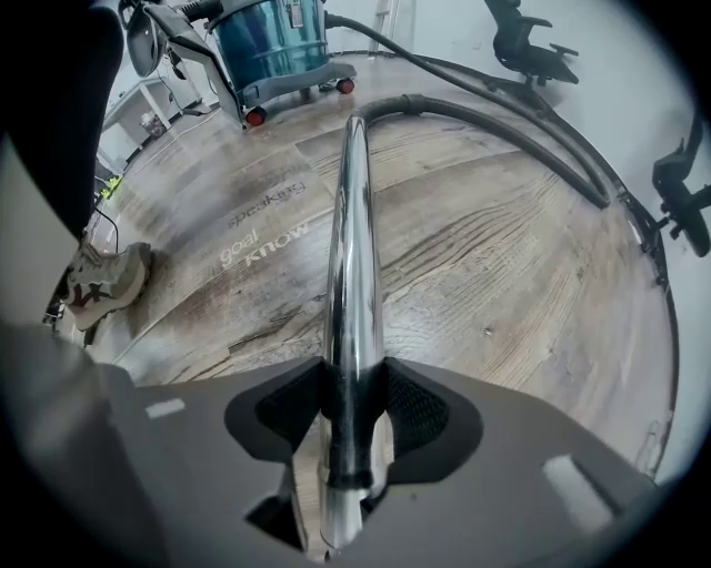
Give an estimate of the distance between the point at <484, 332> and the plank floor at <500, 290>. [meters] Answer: 0.053 metres.
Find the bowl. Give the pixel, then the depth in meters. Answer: I can't find the bowl in this picture.
